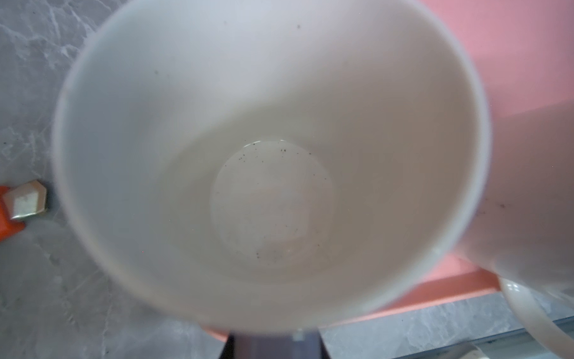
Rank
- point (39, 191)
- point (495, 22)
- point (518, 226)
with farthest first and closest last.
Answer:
point (495, 22), point (39, 191), point (518, 226)

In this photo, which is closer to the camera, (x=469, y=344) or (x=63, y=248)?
(x=63, y=248)

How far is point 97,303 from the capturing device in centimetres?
13.2

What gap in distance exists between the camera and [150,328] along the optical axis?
13.5 centimetres

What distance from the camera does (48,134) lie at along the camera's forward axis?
0.128m

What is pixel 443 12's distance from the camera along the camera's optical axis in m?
0.151

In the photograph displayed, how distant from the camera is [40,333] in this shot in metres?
0.129

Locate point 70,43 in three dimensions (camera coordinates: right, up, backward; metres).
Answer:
(-0.141, 0.083, -0.129)

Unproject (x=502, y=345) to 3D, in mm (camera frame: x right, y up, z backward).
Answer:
(153, -110, -164)

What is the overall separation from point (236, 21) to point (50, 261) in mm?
181

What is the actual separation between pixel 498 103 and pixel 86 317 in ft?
1.000

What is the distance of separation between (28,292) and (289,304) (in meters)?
0.188

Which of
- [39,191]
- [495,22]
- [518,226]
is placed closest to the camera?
[518,226]

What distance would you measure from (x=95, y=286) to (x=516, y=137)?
24.2 centimetres

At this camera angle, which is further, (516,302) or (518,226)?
(516,302)

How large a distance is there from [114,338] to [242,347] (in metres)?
0.133

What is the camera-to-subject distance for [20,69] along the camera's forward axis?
4.96 inches

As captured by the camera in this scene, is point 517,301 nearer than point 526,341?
Yes

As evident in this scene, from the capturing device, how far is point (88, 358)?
0.432 feet

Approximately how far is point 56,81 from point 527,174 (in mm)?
252

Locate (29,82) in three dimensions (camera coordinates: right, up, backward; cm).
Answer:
(-16.7, 5.8, -12.7)

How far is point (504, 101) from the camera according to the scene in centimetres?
15.5

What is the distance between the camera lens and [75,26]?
0.424 feet
